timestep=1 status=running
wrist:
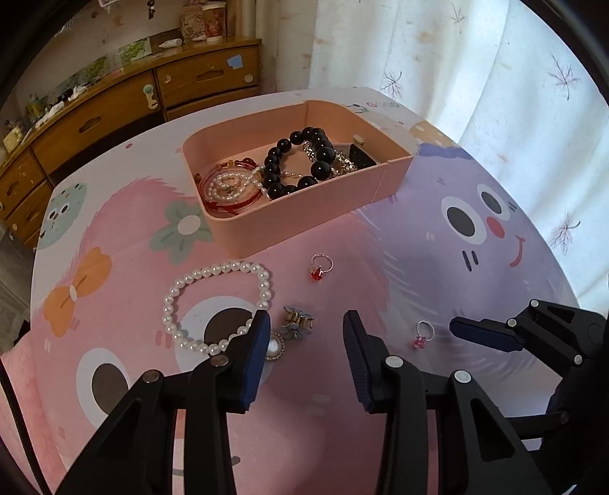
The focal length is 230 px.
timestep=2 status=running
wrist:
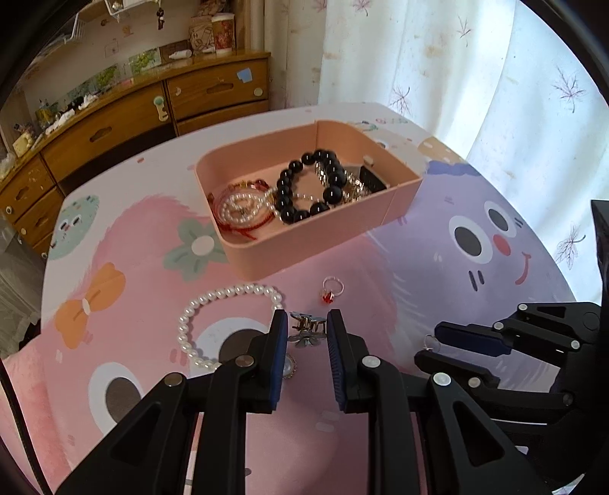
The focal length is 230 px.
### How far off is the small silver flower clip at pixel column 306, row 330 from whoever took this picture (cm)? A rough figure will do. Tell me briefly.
Somewhere near 14 centimetres.

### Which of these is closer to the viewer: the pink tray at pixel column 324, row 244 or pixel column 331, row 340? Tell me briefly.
Pixel column 331, row 340 is in front.

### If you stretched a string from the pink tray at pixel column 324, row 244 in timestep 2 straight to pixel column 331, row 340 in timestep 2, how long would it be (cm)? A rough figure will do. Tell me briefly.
Just about 10 centimetres.

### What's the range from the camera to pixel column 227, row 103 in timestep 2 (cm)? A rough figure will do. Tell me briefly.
That's 62 centimetres.

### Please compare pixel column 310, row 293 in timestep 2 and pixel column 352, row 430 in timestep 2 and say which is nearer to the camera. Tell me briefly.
That's pixel column 352, row 430 in timestep 2.

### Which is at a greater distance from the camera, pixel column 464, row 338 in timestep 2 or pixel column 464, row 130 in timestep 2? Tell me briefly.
Looks like pixel column 464, row 130 in timestep 2.

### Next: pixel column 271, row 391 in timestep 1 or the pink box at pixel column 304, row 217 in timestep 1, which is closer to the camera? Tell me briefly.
Pixel column 271, row 391 in timestep 1 sits closer.

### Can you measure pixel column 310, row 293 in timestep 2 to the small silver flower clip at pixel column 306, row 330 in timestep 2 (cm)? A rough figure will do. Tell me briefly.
About 4 centimetres.

